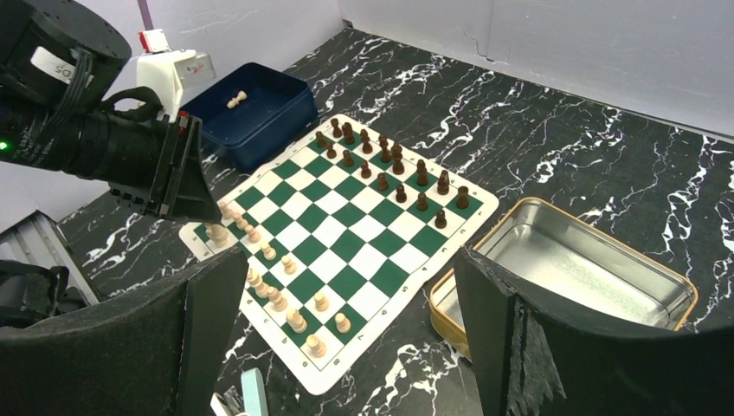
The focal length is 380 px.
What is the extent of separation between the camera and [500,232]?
43.6 centimetres

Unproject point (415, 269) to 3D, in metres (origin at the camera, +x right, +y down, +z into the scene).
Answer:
(0.058, 0.070, 0.455)

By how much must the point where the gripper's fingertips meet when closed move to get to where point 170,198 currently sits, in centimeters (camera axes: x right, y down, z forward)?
(-17.1, -3.0, 19.0)

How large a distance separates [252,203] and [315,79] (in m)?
0.32

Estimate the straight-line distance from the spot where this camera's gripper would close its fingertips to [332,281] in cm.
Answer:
32.5

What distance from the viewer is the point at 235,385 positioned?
406 mm

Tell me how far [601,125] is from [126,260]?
0.73 metres

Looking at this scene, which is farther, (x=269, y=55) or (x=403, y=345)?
(x=269, y=55)

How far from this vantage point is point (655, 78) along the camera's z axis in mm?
540

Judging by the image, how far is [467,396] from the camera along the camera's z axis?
0.36m

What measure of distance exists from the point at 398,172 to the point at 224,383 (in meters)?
0.35

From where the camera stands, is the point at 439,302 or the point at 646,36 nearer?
the point at 439,302

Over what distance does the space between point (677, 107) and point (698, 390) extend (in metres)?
0.67

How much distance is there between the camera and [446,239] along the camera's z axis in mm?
476

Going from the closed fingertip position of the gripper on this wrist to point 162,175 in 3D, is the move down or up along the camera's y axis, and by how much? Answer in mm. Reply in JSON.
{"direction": "up", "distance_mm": 49}

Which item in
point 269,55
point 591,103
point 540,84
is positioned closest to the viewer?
point 591,103

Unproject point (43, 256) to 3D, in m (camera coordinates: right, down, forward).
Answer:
(-0.503, 0.068, 0.576)

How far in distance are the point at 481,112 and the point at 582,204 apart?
0.23m

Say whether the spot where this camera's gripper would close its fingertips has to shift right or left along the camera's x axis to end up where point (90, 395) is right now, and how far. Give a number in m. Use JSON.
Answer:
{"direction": "left", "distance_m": 0.041}

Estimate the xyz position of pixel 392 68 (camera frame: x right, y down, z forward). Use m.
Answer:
(0.049, -0.280, 0.736)

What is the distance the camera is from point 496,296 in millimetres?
103

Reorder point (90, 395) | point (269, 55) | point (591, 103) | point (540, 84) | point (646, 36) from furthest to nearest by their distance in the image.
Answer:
point (269, 55) → point (540, 84) → point (591, 103) → point (646, 36) → point (90, 395)

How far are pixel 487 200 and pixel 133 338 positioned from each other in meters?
0.48

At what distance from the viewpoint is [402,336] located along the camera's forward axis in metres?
0.41

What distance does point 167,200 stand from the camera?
33.8 centimetres

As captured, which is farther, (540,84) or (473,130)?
(540,84)

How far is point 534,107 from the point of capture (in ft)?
1.99
